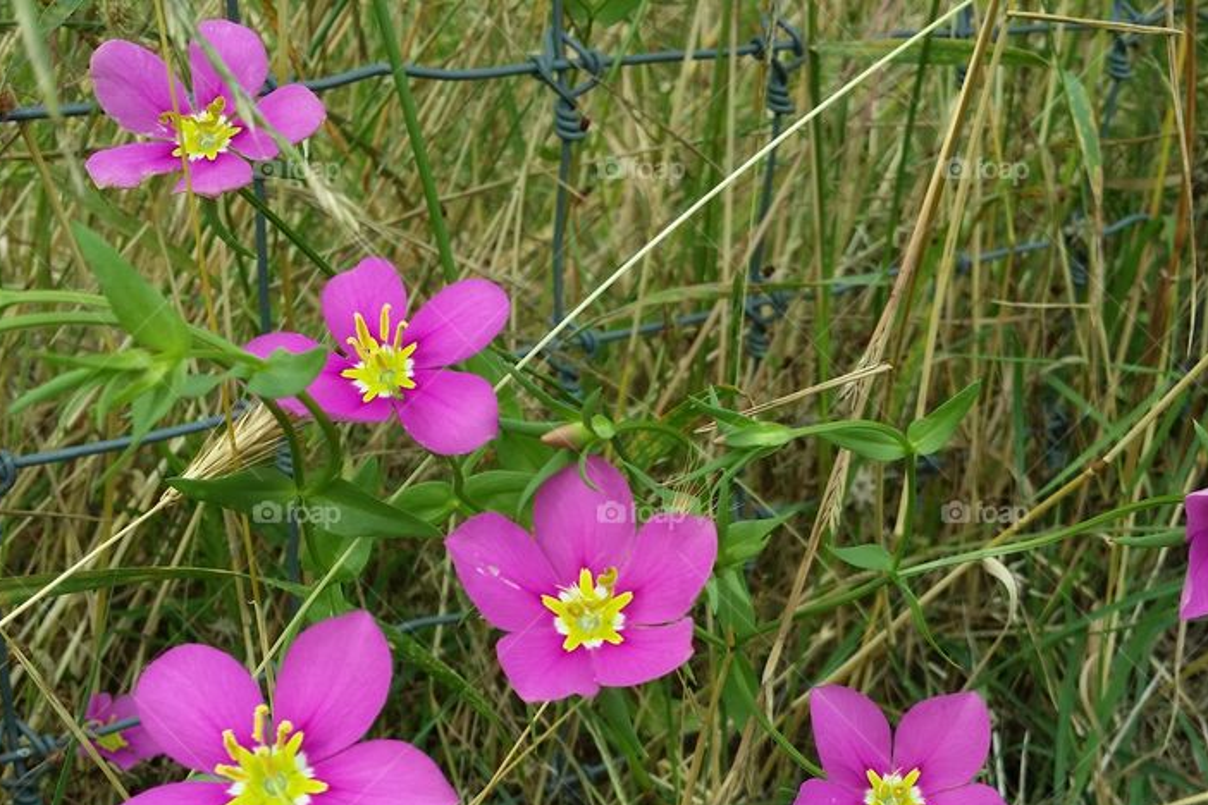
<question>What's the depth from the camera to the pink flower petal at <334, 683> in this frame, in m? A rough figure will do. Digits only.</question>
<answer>0.32</answer>
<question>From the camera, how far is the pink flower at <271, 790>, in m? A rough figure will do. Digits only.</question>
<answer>0.32</answer>
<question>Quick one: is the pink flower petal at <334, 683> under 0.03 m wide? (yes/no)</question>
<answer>yes</answer>
